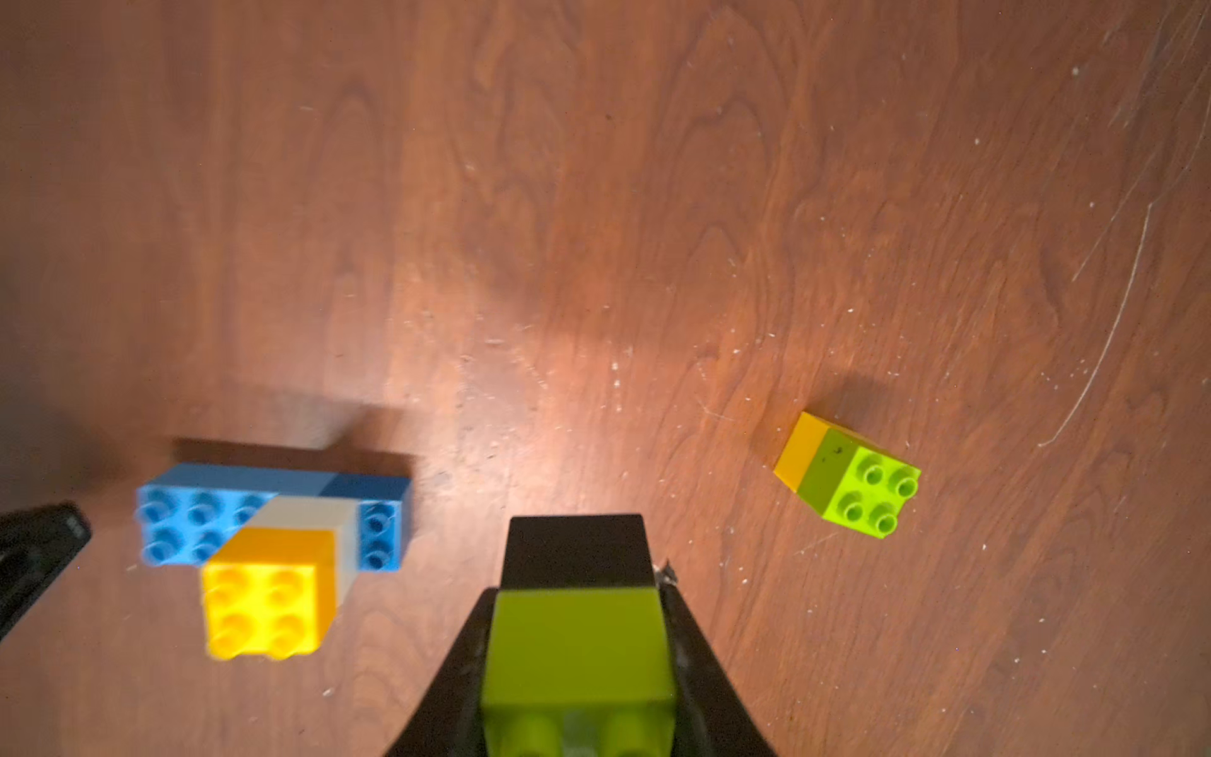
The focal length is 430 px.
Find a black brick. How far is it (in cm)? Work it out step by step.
Pixel: (576, 547)
Endpoints: (505, 554), (648, 550)
Size in pixels = √((648 - 505)² + (554 - 550)²) = 143 px
Real size ≈ 3.0 cm
Depth = focal length · real size / size in pixels = 430 · 3.0 / 143 = 9.0 cm
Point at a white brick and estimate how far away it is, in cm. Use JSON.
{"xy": [308, 516], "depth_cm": 14.9}
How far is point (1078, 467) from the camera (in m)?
0.227
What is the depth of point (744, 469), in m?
0.204
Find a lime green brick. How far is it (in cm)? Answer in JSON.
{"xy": [576, 648], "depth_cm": 7.1}
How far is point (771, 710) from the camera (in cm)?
24.5
